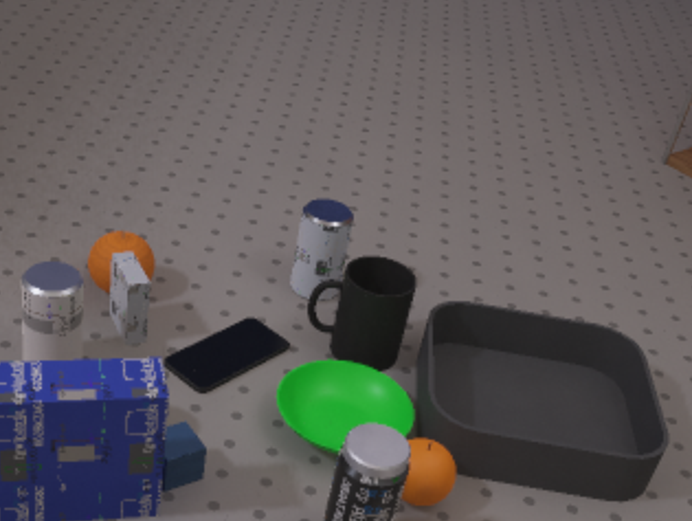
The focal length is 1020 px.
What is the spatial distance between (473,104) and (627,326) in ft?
2.30

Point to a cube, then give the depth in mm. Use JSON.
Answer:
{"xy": [183, 458], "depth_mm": 1004}

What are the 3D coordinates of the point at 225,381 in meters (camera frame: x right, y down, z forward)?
(-0.140, 0.140, 1.172)

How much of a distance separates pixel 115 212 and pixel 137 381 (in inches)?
22.97

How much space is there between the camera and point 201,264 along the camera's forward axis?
4.515 feet

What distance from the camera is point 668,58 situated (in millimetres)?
2400

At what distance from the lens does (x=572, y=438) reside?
1198 mm

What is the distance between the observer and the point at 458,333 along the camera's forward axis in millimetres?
1309

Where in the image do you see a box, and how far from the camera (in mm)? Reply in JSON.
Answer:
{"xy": [47, 440], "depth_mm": 895}

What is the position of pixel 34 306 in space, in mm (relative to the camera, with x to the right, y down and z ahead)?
(-333, 49, 1073)

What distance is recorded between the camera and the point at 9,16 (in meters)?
1.98

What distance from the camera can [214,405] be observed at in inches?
44.91

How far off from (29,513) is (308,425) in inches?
12.96

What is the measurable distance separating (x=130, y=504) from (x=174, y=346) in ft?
0.93

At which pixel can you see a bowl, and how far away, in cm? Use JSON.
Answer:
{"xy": [341, 401], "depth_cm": 118.0}

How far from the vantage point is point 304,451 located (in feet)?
3.62

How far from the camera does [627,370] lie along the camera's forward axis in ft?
4.22

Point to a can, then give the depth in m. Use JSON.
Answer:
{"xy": [51, 313], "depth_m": 1.075}
